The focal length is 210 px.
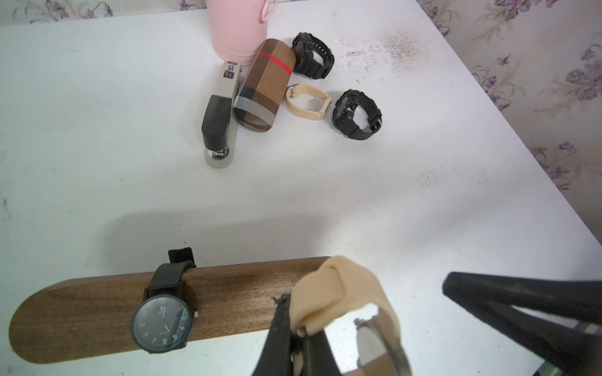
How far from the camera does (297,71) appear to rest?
0.361 metres

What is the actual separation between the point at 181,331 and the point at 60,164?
255 millimetres

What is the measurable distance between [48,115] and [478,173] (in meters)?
0.663

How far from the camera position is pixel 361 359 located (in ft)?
0.346

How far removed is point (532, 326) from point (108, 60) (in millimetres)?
491

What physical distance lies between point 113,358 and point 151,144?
22.6 cm

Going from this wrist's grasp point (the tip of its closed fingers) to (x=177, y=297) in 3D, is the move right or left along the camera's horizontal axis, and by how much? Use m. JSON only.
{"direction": "left", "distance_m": 0.088}

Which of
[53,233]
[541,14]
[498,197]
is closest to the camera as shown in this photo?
[53,233]

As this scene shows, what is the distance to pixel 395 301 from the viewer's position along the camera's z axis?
0.918ft

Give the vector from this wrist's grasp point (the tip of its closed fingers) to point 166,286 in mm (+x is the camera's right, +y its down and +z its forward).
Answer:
(-98, 20, 61)

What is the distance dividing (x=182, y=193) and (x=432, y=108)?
465mm

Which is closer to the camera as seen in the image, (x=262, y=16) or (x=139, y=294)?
(x=139, y=294)

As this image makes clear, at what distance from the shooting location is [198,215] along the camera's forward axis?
266 millimetres

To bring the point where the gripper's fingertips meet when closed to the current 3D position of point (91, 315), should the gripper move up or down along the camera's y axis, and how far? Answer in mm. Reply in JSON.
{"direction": "down", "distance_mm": 37}

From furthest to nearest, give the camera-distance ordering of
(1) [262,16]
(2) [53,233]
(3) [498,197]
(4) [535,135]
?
(4) [535,135] > (3) [498,197] > (1) [262,16] > (2) [53,233]

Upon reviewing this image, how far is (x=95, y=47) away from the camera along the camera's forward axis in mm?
315

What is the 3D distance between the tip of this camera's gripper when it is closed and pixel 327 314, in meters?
0.033

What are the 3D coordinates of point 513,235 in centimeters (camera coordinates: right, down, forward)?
(36.3, 7.9, 35.4)

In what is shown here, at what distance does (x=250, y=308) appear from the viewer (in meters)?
0.174

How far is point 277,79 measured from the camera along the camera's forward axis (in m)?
0.319

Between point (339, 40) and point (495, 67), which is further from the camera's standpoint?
point (495, 67)

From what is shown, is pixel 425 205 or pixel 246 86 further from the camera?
pixel 425 205

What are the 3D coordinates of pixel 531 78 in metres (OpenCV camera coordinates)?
(0.506, -0.216, 0.455)

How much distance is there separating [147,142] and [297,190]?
0.211m

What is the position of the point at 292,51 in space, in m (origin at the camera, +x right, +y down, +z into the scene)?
(-0.009, -0.211, 0.354)

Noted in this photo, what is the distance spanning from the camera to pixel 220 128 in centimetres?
24.5

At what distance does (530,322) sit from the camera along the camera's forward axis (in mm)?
83
